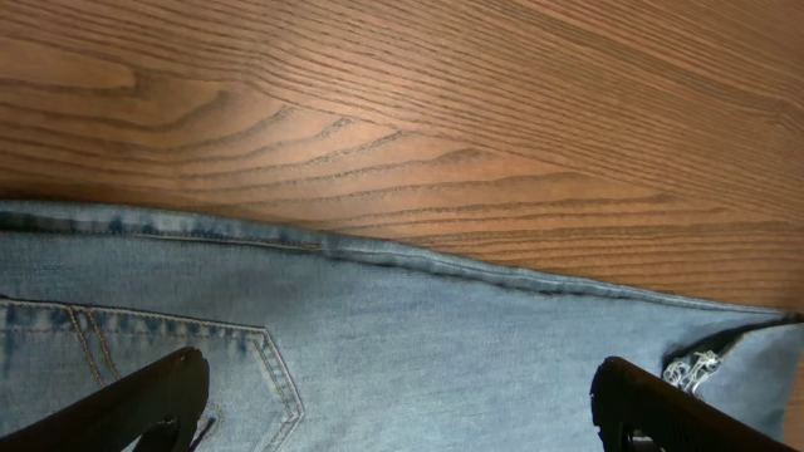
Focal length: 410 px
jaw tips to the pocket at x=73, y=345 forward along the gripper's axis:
8.0 centimetres
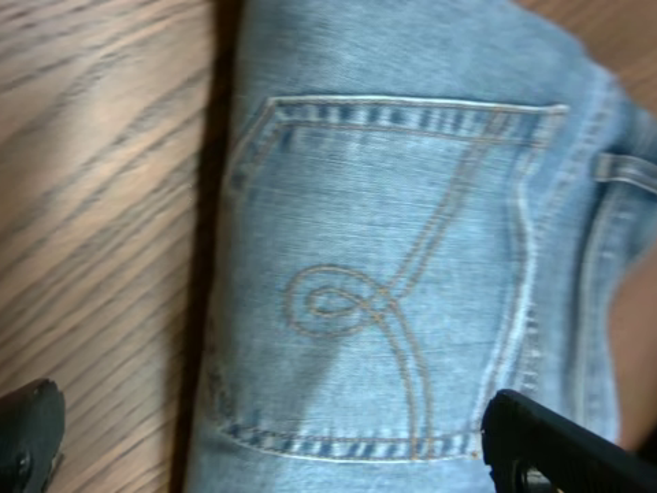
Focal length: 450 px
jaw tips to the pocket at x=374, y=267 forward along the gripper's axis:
5.2 centimetres
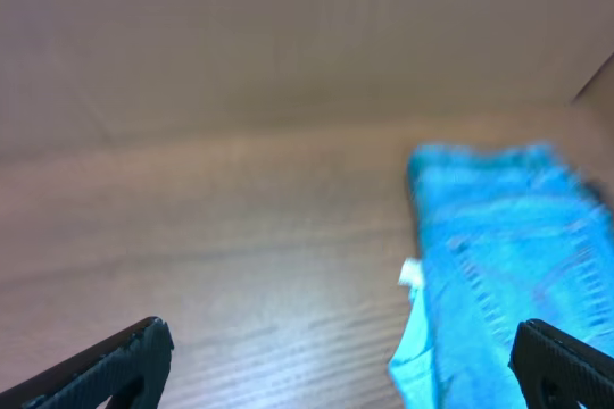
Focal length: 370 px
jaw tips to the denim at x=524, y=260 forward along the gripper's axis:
24.8 centimetres
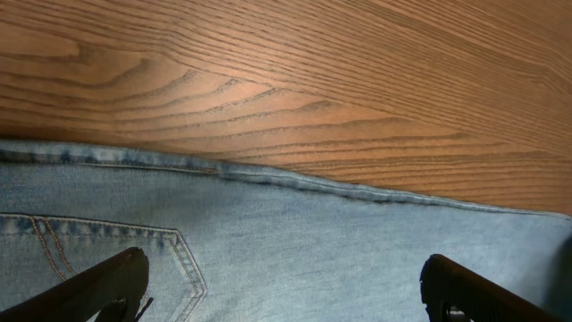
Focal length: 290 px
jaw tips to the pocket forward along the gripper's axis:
8.0 centimetres
